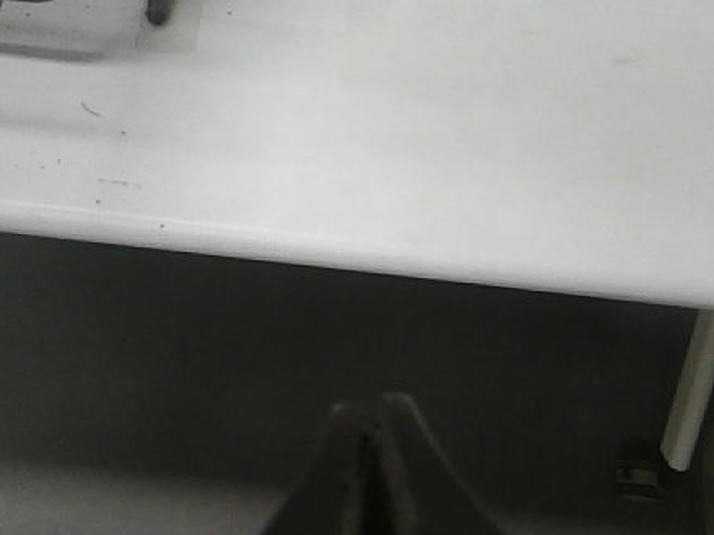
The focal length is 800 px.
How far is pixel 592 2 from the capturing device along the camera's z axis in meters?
0.425

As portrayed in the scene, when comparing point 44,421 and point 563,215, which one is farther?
point 44,421

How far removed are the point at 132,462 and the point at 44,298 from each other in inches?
10.15

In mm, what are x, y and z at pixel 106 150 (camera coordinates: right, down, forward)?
(-120, -56, 385)

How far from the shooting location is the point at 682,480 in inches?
40.90

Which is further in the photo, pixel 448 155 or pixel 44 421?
pixel 44 421

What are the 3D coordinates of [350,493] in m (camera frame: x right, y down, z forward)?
(-0.001, 0.024, 0.086)

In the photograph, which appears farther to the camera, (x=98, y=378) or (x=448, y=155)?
(x=98, y=378)

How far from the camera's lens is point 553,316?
3.600ft

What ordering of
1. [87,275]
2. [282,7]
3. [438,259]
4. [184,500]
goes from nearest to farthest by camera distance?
[438,259]
[282,7]
[184,500]
[87,275]

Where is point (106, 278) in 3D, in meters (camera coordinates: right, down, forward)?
(-0.346, 0.015, 1.115)

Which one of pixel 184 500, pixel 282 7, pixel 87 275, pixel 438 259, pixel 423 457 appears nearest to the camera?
pixel 423 457

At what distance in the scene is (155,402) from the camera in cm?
107.1

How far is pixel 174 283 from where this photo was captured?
1.114 metres

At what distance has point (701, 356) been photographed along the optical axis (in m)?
0.880

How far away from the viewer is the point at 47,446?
1.051m

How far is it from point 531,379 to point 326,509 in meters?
1.035

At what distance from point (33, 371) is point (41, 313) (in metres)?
0.079

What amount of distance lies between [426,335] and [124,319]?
0.414 m

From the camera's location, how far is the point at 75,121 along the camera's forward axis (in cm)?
38.9

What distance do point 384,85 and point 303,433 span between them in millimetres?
735

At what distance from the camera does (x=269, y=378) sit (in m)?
1.083

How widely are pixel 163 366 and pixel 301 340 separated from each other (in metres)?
0.188
